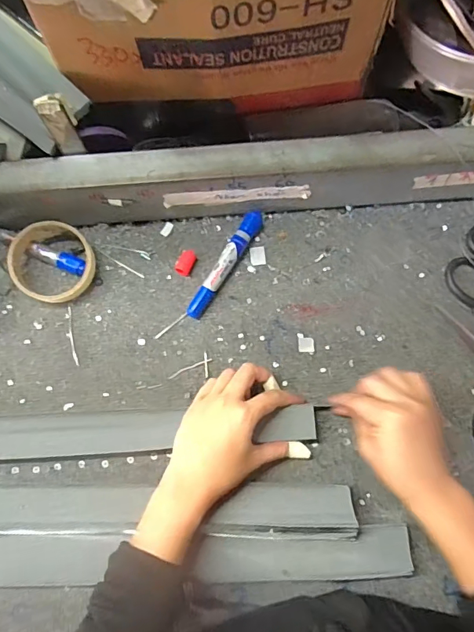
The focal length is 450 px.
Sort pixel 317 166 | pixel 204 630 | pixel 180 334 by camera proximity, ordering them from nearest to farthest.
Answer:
1. pixel 204 630
2. pixel 317 166
3. pixel 180 334

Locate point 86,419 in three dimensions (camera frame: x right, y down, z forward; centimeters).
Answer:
(-15.7, 10.7, 46.3)

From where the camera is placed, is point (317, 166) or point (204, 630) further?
point (317, 166)

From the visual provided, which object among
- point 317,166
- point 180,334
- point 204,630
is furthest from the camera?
point 180,334

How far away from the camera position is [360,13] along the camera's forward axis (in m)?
0.393

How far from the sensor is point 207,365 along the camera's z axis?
1.557 ft

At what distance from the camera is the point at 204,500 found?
37.9 cm

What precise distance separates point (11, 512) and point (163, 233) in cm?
32.2

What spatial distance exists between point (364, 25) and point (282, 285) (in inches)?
10.10

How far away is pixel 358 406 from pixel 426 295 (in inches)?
6.28

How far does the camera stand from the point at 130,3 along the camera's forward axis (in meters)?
0.354

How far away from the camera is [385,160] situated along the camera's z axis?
445 mm

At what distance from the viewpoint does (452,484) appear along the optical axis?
37.8cm

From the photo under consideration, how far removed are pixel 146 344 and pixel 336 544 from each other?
0.889ft

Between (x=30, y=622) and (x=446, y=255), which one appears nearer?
(x=30, y=622)

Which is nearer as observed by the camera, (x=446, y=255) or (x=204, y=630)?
(x=204, y=630)

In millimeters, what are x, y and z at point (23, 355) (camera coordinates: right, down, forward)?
(-232, 43, 485)

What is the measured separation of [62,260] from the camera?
1.618 feet

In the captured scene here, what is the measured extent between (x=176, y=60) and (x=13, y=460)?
16.76 inches

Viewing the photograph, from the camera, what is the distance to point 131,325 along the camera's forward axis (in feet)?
1.609

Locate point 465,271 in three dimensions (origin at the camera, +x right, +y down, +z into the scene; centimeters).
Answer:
(25.0, -4.9, 48.7)

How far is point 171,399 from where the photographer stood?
1.523 feet

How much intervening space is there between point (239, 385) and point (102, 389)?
155 mm
